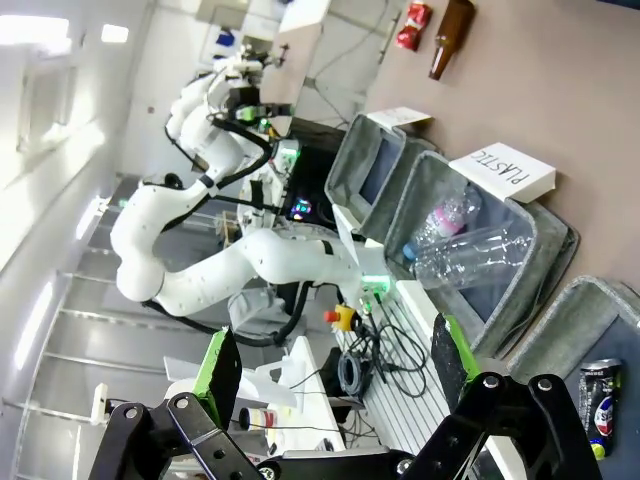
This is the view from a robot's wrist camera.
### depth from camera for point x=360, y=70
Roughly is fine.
2.27 m

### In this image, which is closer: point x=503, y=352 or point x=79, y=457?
point x=503, y=352

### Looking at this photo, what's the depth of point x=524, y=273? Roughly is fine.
0.37 m

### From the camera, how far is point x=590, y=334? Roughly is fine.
0.33 m

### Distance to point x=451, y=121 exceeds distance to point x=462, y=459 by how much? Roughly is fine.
0.58 m

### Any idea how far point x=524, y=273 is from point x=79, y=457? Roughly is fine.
2.86 m

